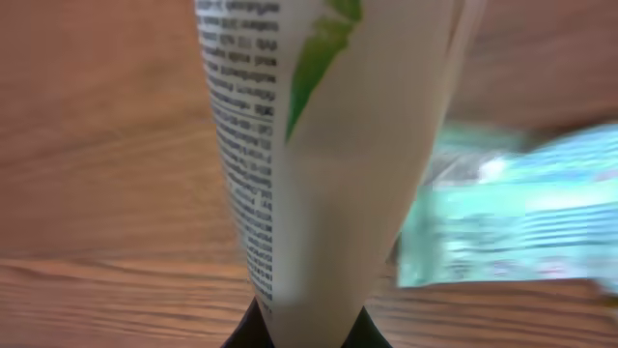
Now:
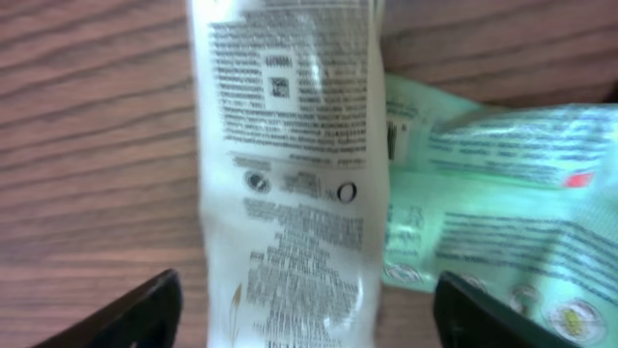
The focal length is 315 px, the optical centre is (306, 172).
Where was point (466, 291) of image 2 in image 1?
on the gripper
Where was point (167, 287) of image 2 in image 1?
on the gripper
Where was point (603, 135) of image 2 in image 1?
out of view
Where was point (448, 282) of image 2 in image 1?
on the gripper
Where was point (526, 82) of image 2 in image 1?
out of view
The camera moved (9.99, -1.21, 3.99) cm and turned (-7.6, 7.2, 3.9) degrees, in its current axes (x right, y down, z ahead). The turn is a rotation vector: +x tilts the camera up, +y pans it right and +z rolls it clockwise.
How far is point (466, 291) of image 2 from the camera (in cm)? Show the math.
Same point in image 1: it moves with the camera, so can't triangulate
Estimated depth ≈ 7.7 cm
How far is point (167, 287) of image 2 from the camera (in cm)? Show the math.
Same point in image 1: it moves with the camera, so can't triangulate
Estimated depth ≈ 8.6 cm
